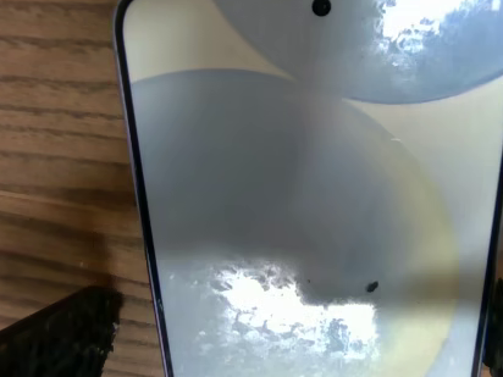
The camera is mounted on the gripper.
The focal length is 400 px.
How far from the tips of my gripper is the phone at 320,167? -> Something like 0.038 meters.
